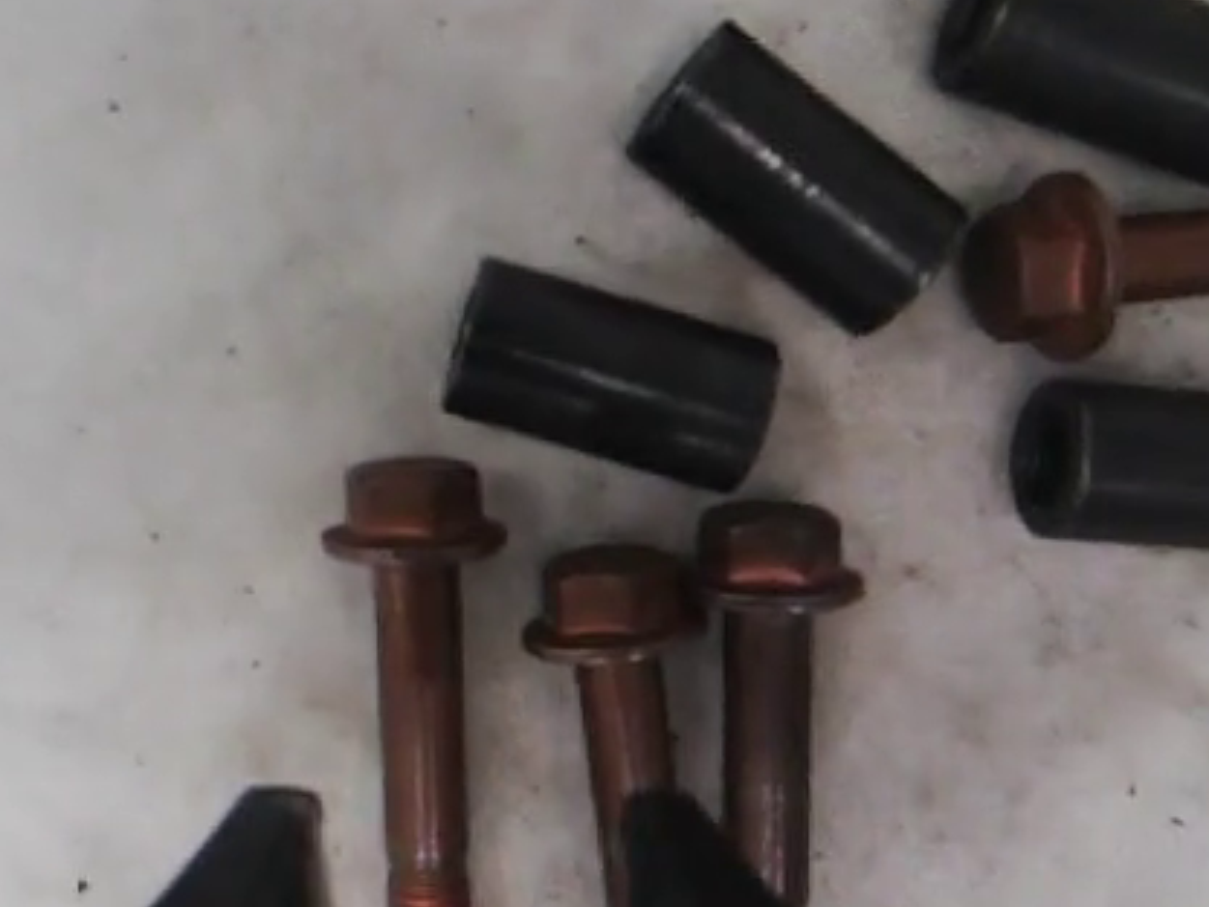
estimated width of the sleeve - 1.7 centimeters
the sleeve longest visible dimension - 3.4 centimeters
